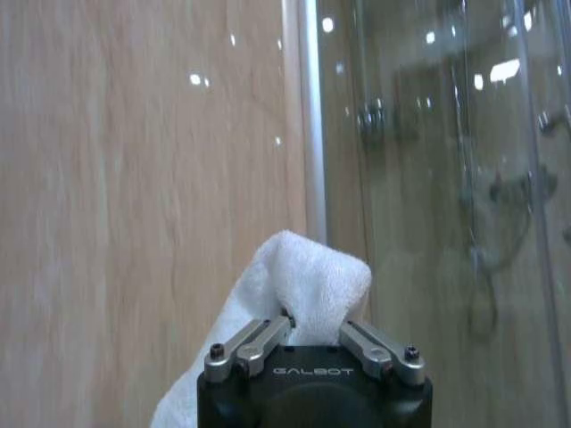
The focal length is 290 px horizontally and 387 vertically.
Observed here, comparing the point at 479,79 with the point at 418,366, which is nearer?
the point at 418,366

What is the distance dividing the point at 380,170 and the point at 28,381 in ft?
1.828

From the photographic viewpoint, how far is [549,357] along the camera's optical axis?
17.35 inches

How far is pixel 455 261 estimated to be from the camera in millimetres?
514

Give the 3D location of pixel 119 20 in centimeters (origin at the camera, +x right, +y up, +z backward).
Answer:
(-14.8, 13.0, -25.3)

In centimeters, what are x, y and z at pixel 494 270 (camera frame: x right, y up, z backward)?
(34.6, -6.7, -48.6)

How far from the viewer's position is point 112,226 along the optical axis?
235mm

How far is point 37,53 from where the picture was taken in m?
0.198

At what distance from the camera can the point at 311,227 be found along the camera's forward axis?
23.28 inches

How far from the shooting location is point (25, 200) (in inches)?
7.33

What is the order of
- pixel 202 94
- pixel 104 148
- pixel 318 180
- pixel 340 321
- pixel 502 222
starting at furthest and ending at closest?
pixel 318 180 → pixel 502 222 → pixel 202 94 → pixel 104 148 → pixel 340 321

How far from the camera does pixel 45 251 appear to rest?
193 mm

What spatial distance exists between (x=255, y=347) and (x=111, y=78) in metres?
0.216

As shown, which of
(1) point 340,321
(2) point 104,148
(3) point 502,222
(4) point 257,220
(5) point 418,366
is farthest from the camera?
(3) point 502,222

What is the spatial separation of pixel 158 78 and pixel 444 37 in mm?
541

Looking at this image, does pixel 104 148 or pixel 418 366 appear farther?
pixel 104 148

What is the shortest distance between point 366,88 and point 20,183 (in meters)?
0.584

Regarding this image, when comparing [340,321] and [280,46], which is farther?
[280,46]

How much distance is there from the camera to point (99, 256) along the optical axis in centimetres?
22.4

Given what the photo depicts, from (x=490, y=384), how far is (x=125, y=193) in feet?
1.853

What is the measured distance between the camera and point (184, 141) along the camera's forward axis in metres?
0.310

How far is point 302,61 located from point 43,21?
51.1 centimetres

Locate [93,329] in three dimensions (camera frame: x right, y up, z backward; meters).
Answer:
(-0.147, -0.063, -0.216)
